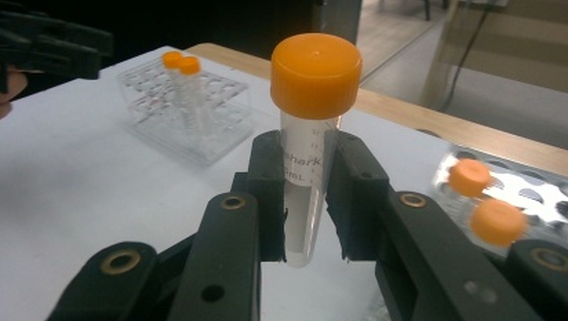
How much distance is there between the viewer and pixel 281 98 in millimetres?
63

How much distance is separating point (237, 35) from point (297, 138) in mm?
1547

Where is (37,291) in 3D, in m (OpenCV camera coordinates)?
(-0.201, 0.107, 0.244)

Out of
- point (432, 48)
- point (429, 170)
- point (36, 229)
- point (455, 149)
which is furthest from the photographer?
point (432, 48)

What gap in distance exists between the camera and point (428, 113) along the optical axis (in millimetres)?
474

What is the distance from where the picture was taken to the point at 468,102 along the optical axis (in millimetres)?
1791

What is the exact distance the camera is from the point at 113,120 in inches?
17.01

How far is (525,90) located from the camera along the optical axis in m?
1.903

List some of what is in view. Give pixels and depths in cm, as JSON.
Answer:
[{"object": "orange cap", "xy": [315, 77], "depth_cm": 5.6}]

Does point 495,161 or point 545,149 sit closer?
point 495,161

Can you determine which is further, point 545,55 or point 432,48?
point 432,48

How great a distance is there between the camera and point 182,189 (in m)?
0.329

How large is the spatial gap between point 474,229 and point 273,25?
153.6 cm

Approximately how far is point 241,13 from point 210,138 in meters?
1.261

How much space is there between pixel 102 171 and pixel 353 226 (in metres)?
0.357

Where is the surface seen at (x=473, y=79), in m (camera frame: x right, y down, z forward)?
(1.292, -0.555, 2.029)

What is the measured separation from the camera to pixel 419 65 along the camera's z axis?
2.202 metres

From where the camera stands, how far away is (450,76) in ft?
4.727
